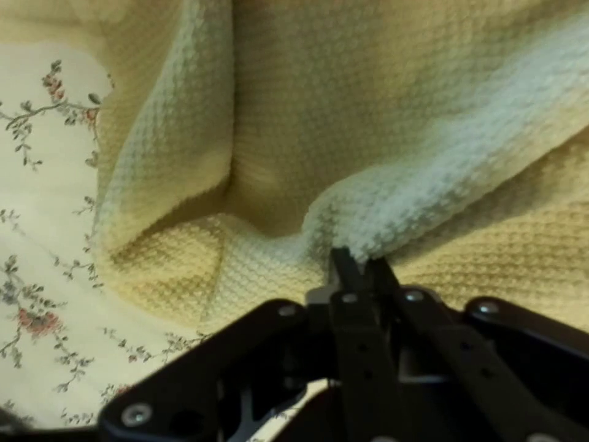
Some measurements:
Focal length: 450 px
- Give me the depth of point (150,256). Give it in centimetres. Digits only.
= 21.5
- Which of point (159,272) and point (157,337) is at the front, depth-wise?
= point (159,272)
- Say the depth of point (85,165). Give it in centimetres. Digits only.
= 35.3
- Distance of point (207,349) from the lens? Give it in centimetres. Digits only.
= 10.2
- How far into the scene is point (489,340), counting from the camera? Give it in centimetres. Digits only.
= 11.6
